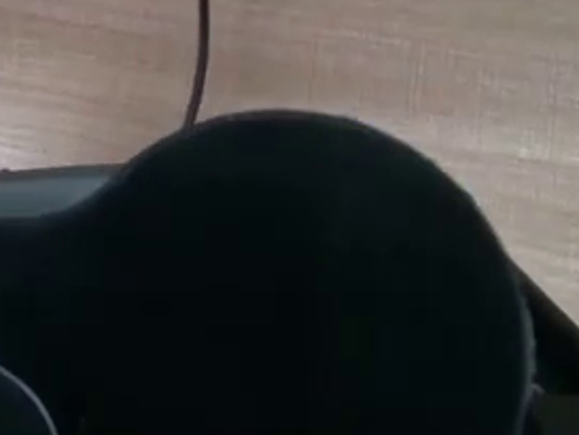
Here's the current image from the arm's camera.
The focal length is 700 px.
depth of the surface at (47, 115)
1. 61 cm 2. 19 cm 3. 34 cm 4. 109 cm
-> 3. 34 cm
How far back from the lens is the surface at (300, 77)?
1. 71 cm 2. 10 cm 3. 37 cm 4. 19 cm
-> 3. 37 cm
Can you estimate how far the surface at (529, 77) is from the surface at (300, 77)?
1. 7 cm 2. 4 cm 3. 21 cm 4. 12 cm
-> 4. 12 cm
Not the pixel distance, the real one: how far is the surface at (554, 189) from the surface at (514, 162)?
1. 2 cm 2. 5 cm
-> 1. 2 cm
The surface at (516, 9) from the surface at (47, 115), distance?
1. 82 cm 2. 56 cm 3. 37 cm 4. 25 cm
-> 4. 25 cm
